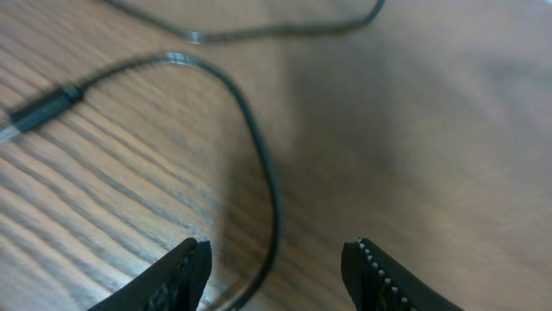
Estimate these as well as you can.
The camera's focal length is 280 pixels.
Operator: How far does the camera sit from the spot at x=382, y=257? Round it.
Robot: 8 centimetres.
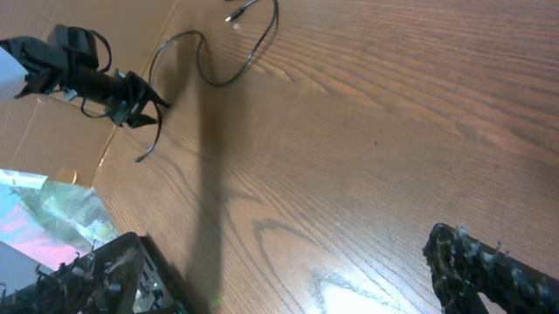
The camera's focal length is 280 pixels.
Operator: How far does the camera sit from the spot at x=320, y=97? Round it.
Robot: 40 centimetres.
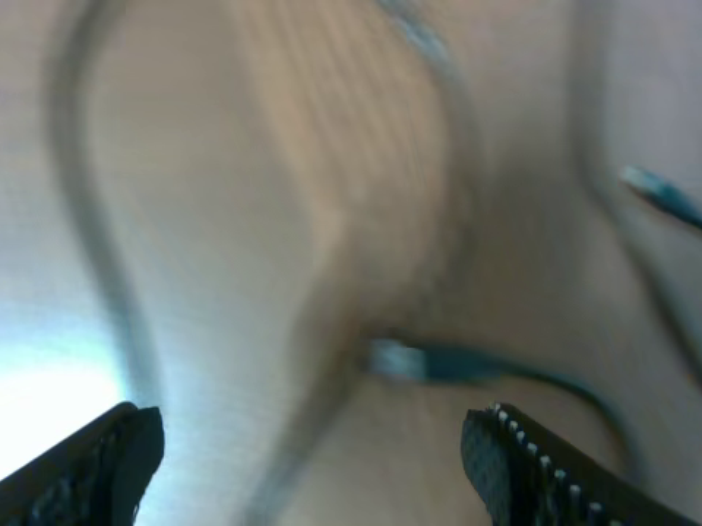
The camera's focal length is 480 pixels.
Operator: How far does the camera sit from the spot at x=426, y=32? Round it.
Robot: 22 centimetres.
